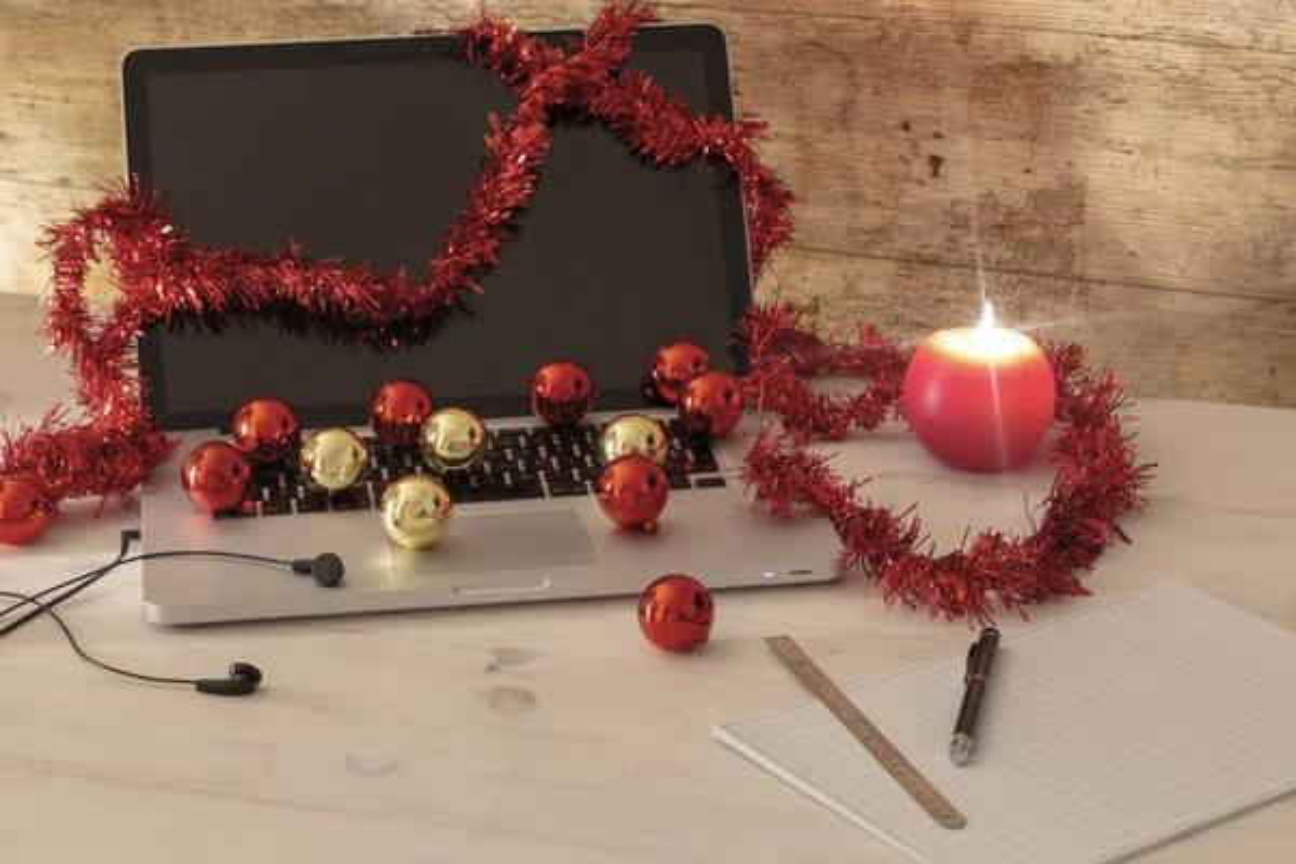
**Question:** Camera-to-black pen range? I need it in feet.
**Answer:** 4.1 ft

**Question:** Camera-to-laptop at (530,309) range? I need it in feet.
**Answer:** 5.2 ft

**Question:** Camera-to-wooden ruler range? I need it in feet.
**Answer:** 4.0 ft

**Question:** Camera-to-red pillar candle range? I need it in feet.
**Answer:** 4.9 ft

